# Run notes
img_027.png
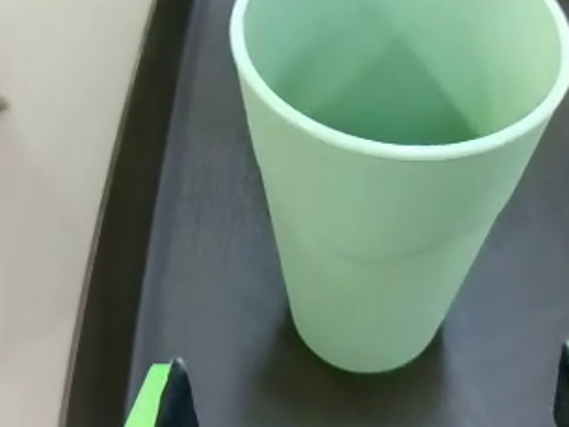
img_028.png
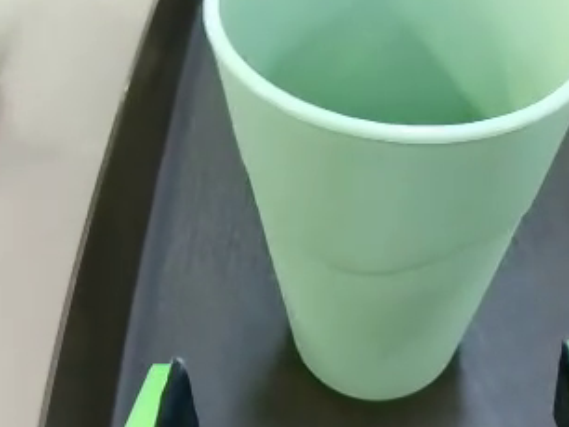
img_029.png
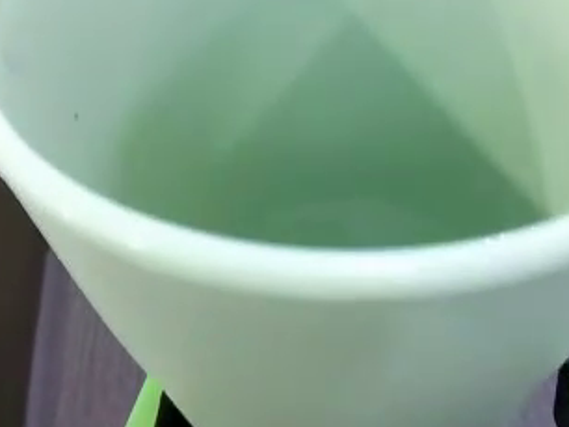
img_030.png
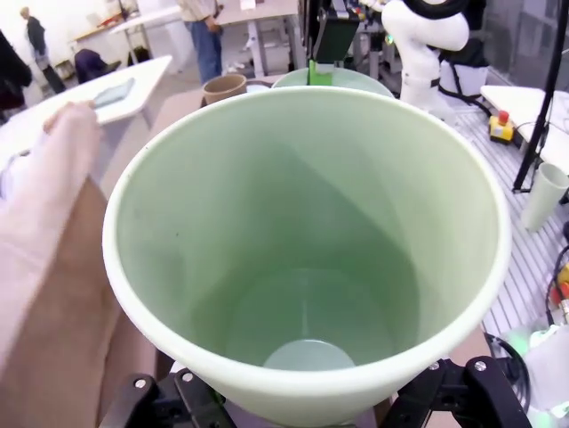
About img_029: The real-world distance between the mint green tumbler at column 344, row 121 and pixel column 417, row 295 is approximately 9 cm.
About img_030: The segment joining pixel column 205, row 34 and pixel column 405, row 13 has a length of 209 cm.
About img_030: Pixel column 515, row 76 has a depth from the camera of 253 cm.
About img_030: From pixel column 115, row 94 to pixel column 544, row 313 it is 154 cm.
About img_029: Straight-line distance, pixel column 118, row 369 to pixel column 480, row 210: 13 cm.
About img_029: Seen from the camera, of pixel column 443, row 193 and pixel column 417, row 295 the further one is pixel column 443, row 193.
